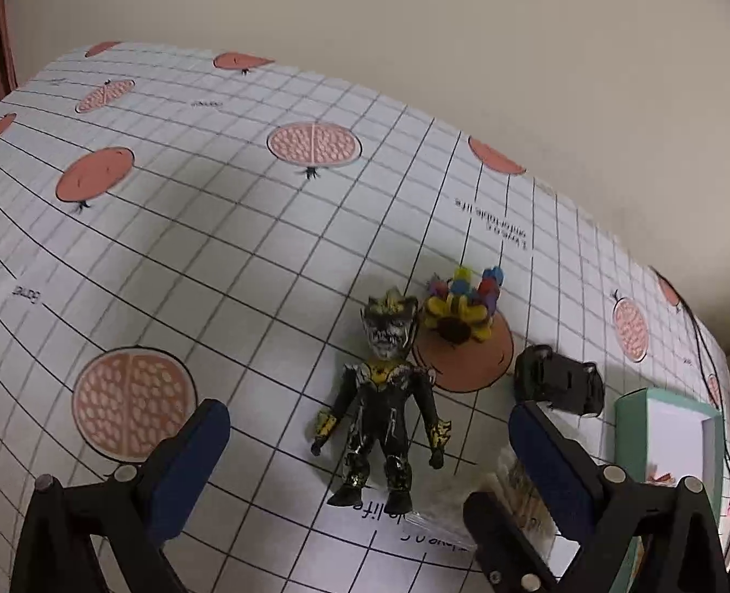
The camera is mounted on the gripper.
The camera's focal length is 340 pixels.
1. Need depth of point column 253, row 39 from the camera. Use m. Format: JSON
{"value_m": 0.279}
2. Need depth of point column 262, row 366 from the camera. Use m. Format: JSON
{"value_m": 0.151}
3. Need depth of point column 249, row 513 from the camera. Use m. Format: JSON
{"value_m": 0.118}
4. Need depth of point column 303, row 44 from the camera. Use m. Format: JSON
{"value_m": 0.276}
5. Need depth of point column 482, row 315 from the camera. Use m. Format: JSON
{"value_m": 0.153}
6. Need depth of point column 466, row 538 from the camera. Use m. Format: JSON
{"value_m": 0.116}
